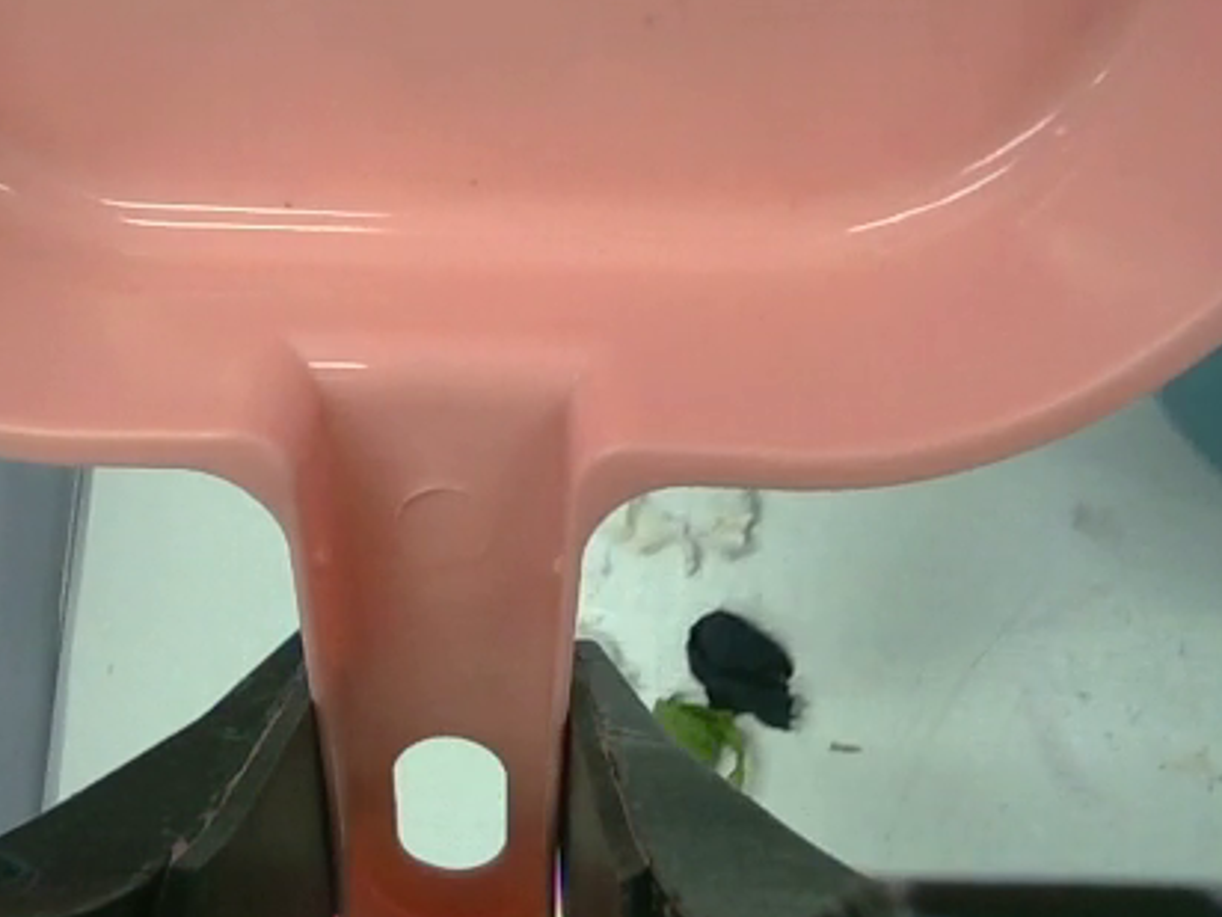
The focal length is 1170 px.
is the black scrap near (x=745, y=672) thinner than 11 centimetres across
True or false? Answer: True.
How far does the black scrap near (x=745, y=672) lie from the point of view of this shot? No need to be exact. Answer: 47 centimetres.
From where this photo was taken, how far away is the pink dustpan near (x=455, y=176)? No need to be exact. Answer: 12 centimetres.
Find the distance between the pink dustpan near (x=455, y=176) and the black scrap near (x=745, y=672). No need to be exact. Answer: 38 centimetres.
